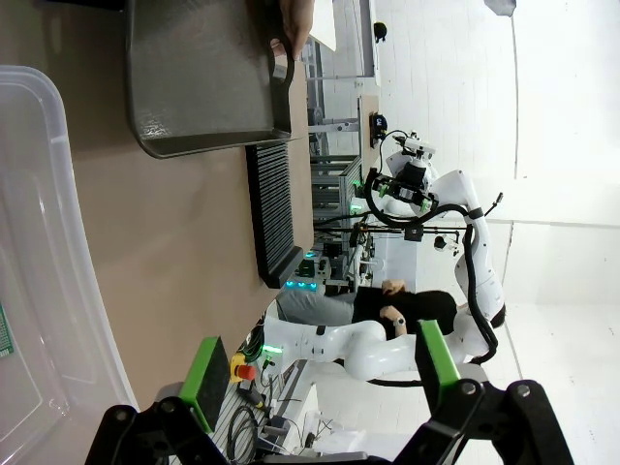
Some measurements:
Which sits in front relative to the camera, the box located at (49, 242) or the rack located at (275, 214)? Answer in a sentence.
Comparing how far the box located at (49, 242) and the rack located at (275, 214) are from the camera, the nearer is the box.
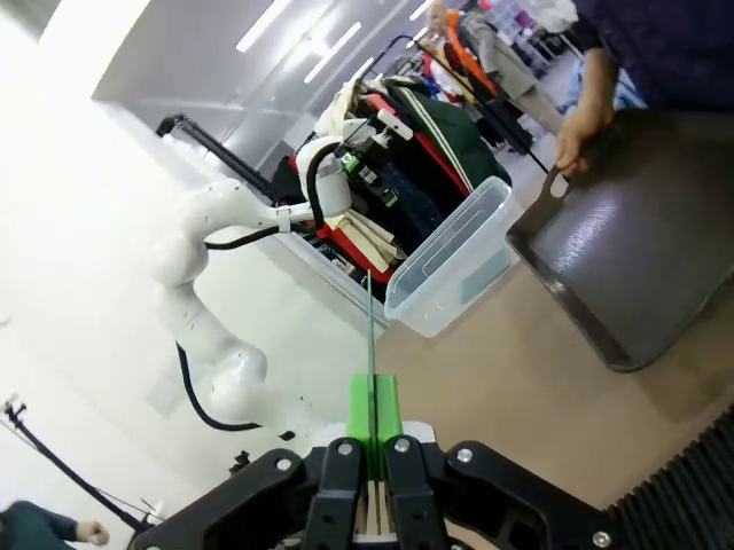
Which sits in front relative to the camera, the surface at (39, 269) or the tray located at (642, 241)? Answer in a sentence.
Comparing how far the surface at (39, 269) and the tray located at (642, 241) are from the camera, the nearer is the tray located at (642, 241).
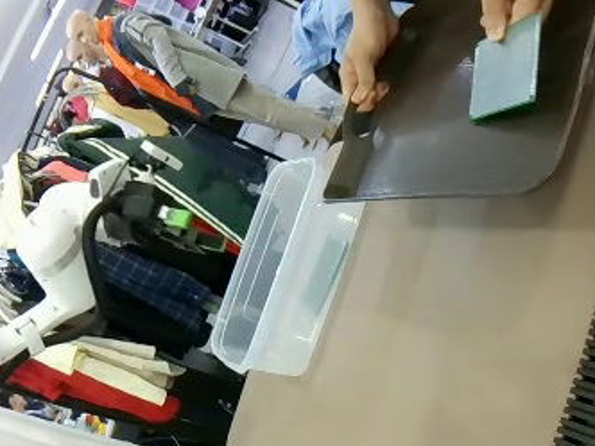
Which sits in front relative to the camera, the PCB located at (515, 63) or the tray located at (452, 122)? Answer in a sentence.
Comparing how far the PCB located at (515, 63) and the tray located at (452, 122) are from the camera, the nearer is the PCB.
